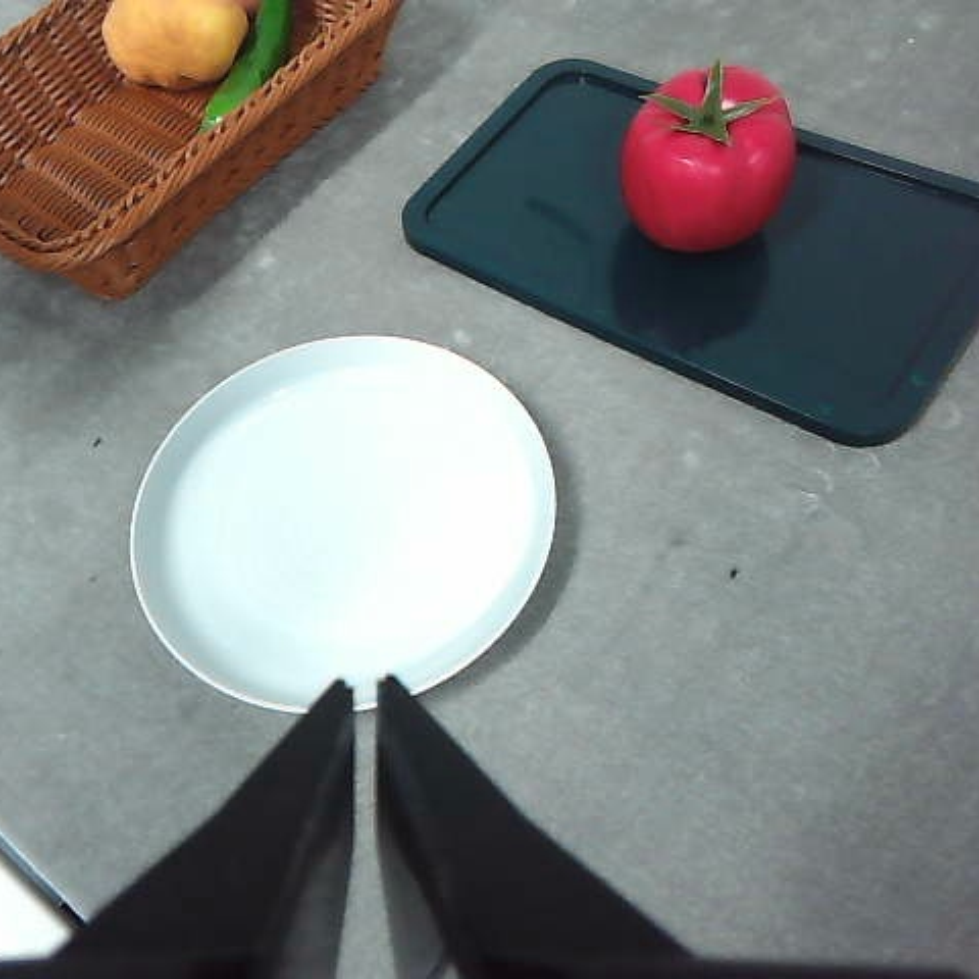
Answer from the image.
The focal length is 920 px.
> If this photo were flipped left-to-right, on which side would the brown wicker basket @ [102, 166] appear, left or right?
Right.
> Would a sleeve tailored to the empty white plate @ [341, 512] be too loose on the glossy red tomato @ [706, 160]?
Yes.
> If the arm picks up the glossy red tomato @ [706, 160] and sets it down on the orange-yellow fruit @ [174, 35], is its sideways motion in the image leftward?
Yes.
